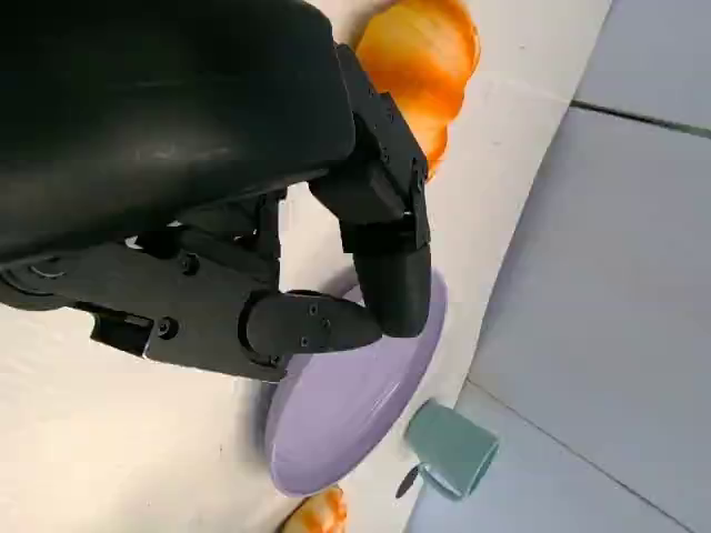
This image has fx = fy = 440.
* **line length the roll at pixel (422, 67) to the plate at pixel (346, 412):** 28 centimetres.
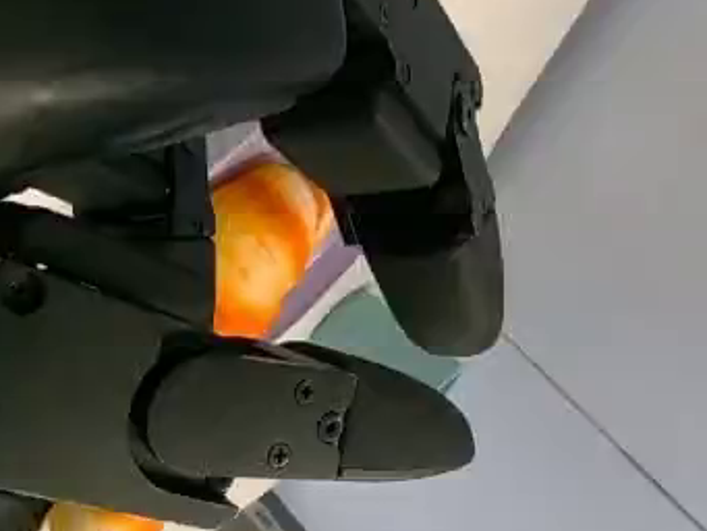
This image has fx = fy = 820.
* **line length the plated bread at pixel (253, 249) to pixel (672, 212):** 34 centimetres.
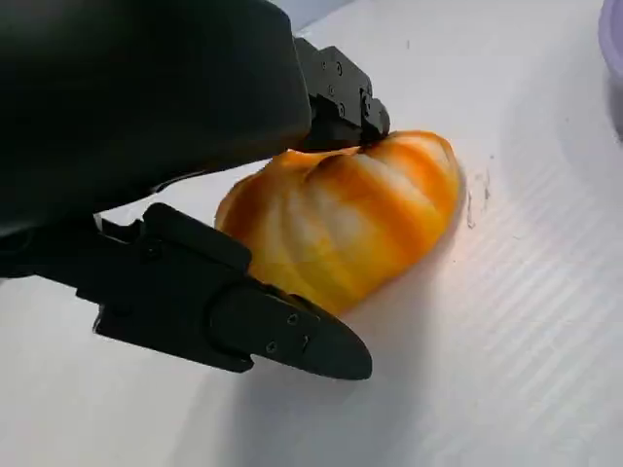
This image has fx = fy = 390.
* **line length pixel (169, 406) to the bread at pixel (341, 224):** 12 centimetres.
